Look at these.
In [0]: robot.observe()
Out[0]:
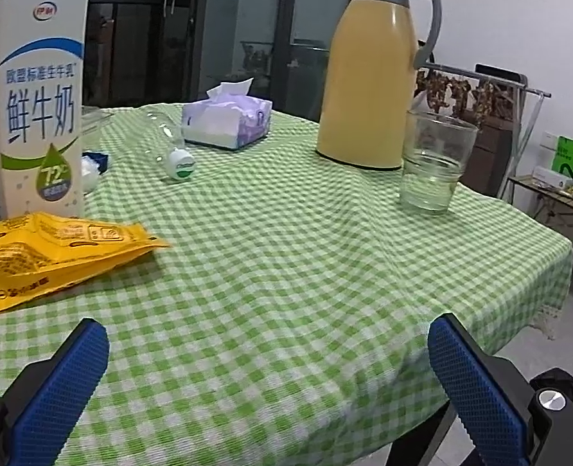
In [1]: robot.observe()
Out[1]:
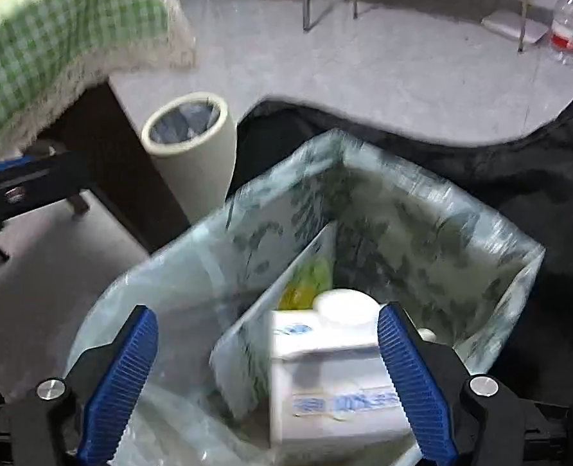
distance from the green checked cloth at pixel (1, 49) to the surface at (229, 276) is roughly 26 cm
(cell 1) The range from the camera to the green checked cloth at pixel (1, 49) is 22 cm.
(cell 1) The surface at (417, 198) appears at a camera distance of 27 cm.
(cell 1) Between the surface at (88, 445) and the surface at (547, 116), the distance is 143 cm.
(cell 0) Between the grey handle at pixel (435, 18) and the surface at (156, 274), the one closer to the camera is the surface at (156, 274).
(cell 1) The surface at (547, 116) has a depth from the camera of 108 cm.
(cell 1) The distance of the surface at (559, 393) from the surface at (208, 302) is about 27 cm.
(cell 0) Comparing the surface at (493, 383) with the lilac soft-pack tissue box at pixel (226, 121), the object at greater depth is the lilac soft-pack tissue box at pixel (226, 121).
